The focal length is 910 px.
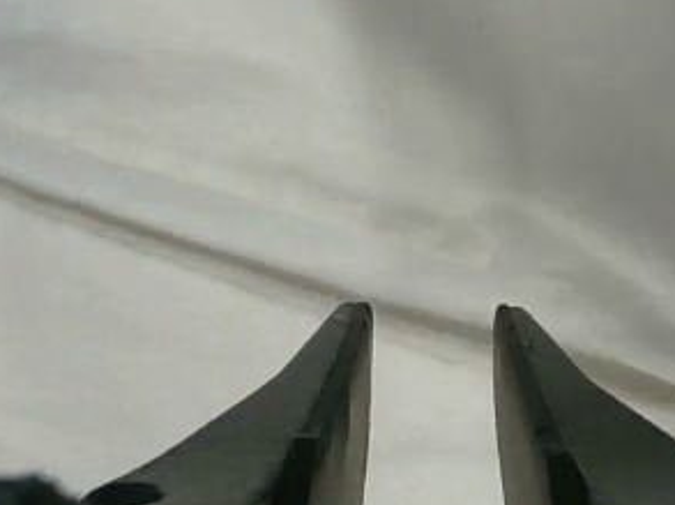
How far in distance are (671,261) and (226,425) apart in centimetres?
10.4

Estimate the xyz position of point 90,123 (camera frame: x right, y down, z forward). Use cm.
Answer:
(-5.4, -2.9, 20.5)

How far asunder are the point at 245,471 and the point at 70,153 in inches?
5.63

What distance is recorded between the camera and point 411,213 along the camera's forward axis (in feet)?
0.604

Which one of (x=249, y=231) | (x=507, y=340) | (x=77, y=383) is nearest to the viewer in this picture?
(x=507, y=340)

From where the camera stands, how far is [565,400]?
0.100 metres

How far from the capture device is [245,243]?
0.203m

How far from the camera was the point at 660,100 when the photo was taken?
0.155 metres

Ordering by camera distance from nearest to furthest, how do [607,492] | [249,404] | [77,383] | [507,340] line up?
1. [607,492]
2. [249,404]
3. [507,340]
4. [77,383]

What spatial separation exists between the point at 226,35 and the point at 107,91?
33 mm

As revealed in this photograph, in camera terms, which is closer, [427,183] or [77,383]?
[427,183]

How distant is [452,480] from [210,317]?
0.224 feet

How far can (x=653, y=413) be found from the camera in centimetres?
18.4

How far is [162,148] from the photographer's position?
201 millimetres

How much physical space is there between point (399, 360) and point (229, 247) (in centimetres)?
4.5

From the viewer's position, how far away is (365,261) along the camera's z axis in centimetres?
19.4

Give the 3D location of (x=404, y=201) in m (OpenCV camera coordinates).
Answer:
(0.014, -0.010, 0.184)

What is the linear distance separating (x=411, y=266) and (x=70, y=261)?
0.087 metres

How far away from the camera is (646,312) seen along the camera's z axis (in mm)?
175

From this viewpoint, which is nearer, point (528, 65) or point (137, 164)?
point (528, 65)

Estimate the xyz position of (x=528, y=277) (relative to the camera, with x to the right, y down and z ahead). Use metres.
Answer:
(0.039, 0.005, 0.181)

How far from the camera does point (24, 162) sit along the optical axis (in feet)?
0.714

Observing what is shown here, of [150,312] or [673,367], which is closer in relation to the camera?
[673,367]
